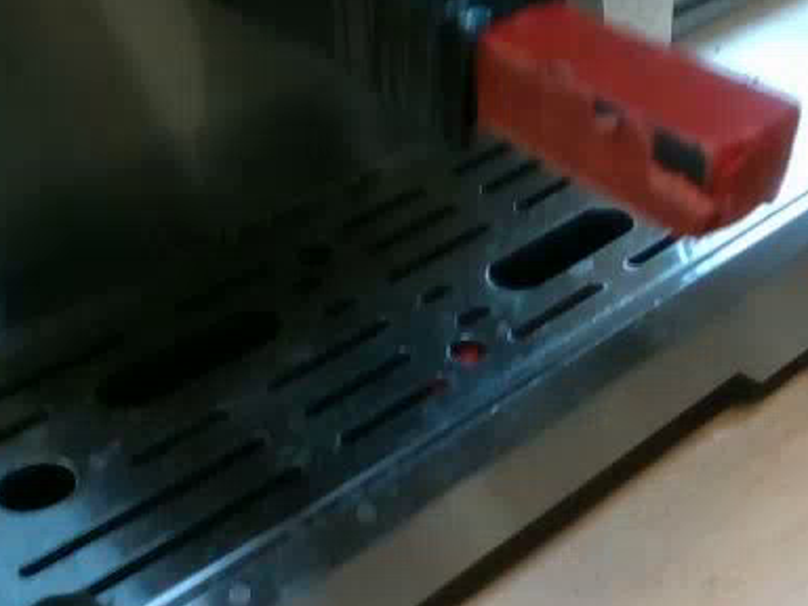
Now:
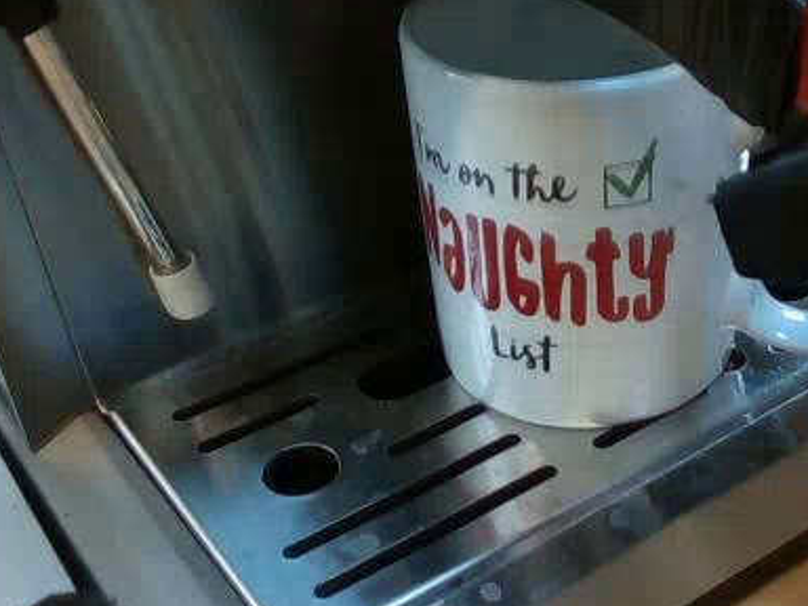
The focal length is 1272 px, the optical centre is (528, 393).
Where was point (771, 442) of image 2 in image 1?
[511, 428]
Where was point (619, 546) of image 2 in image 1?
[367, 538]
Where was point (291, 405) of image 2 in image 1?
[21, 421]
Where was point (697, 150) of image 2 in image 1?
hidden
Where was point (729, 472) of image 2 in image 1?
[473, 458]
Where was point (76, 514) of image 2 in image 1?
out of view
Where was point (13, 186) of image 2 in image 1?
out of view
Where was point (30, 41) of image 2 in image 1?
out of view
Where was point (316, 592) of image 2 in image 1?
out of view
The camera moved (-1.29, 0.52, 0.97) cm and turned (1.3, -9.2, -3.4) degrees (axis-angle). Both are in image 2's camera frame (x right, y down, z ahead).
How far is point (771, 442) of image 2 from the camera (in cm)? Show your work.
In image 1: (511, 428)
Lens distortion: small
Without the rotation = (511, 428) rotated by (-1.3, 9.2, 3.4) degrees = (714, 463)
Disparity in x = 714 - 771 = -57 px
Pixels from centre = 714 - 528 = 186 px
Depth = (focal length * move right - pixels from centre * move ahead) / disparity = (1272 * (-1.29) - 186 * 0.97) / (-57) = (-1640.88 - 180.42) / (-57) = -1821.3 / (-57) = 32.0 cm
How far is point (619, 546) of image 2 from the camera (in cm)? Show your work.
In image 1: (367, 538)
Lens distortion: small
Without the rotation = (367, 538) rotated by (-1.3, 9.2, 3.4) degrees = (563, 562)
Disparity in x = 563 - 619 = -56 px
Pixels from centre = 563 - 528 = 35 px
Depth = (focal length * move right - pixels from centre * move ahead) / disparity = (1272 * (-1.29) - 35 * 0.97) / (-56) = (-1640.88 - 33.95) / (-56) = -1674.83 / (-56) = 29.9 cm
